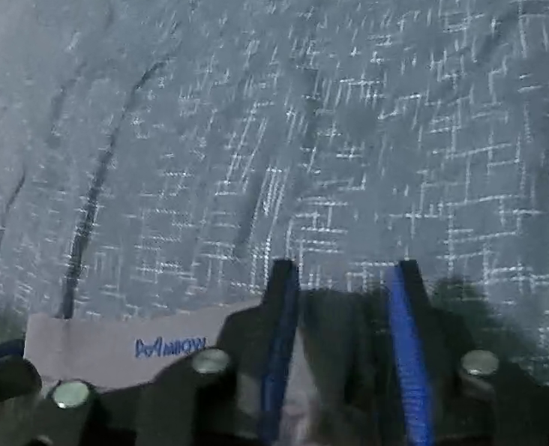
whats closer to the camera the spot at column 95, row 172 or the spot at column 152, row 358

spot at column 152, row 358

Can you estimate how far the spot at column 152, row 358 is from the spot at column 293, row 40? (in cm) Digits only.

15.8

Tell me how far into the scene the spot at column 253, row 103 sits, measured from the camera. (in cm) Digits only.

21.0

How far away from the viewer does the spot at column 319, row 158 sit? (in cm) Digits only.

17.8

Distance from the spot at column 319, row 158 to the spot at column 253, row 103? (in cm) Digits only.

5.1

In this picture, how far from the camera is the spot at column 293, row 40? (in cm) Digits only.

21.4

